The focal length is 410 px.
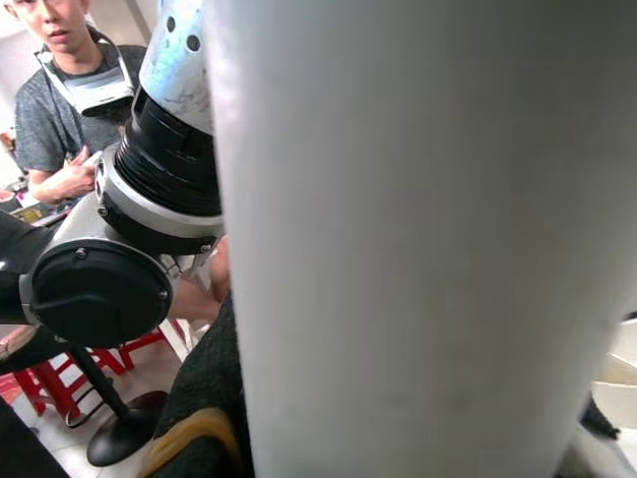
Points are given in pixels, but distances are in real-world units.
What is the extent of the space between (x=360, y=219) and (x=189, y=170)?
14.0 cm

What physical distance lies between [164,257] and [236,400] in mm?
162

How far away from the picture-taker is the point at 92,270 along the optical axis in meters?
0.201

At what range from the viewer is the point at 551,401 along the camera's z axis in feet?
0.203

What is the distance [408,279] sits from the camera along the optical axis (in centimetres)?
5.4

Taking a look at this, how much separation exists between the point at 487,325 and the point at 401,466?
28 millimetres

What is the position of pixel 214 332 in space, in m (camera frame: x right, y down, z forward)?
(-0.019, 0.017, 0.075)

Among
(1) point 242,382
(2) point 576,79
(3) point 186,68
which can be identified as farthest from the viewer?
(3) point 186,68

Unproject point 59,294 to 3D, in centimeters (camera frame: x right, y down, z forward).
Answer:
(-13.0, 2.8, 20.5)

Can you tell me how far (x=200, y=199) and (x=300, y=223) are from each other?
0.459 feet

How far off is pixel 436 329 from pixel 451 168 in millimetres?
22

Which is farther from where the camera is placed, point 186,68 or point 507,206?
point 186,68

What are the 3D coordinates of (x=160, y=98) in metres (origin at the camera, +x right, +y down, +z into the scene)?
(-0.063, -0.056, 0.160)

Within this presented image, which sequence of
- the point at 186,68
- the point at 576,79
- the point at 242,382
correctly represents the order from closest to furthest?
the point at 576,79, the point at 242,382, the point at 186,68

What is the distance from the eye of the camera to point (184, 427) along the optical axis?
0.063 metres

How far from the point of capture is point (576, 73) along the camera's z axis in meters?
0.046

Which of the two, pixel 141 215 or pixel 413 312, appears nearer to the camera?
pixel 413 312

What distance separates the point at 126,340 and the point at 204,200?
0.090m

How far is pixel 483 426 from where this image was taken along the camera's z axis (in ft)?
0.204

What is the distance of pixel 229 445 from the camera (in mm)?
66

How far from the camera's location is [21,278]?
0.234 meters

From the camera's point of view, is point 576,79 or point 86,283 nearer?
point 576,79

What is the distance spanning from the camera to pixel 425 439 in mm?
64
